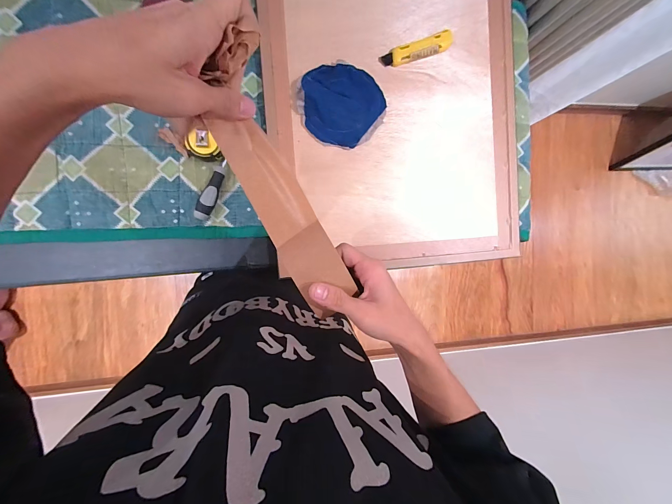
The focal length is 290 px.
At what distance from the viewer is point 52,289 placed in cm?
115.4

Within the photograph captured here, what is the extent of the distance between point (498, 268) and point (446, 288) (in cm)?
30.3

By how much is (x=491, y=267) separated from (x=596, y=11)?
3.571 feet

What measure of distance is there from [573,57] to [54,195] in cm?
132.1

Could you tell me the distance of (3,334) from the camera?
109.5cm

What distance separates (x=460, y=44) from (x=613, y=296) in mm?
1840

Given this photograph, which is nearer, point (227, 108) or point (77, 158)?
point (227, 108)

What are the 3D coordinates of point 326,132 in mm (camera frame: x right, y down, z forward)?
(-18, -221, 534)

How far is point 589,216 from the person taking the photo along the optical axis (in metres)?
1.531

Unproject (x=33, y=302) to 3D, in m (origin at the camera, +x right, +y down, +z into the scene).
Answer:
(-1.226, 0.206, 1.166)

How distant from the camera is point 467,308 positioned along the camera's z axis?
4.813ft

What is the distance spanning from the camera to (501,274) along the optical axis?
1.490 m

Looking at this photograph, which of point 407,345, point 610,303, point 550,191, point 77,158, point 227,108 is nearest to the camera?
point 227,108

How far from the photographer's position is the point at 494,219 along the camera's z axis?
0.610 m

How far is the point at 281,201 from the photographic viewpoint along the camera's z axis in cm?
27.2

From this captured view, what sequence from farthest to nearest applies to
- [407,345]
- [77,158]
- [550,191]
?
[550,191] → [77,158] → [407,345]

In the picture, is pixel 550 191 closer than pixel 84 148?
No

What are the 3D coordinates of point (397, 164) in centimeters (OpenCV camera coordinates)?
(12.2, -17.5, 57.7)

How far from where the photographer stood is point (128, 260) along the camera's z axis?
1.690 ft

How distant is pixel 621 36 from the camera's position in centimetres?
73.6

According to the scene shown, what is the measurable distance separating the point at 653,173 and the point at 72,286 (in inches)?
111.19

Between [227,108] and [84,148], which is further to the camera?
[84,148]

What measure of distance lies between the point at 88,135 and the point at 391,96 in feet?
1.778
